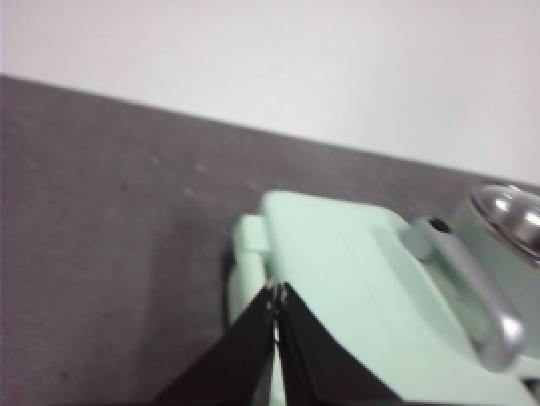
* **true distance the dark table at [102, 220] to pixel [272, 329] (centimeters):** 34.7
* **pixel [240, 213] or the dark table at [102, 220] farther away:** pixel [240, 213]
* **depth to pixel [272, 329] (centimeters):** 10.5
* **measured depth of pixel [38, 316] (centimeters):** 29.4
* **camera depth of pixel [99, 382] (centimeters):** 26.9
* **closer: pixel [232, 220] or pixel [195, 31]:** pixel [232, 220]
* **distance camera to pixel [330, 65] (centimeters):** 70.2
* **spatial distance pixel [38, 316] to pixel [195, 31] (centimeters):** 49.6
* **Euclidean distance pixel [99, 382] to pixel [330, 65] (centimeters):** 61.5
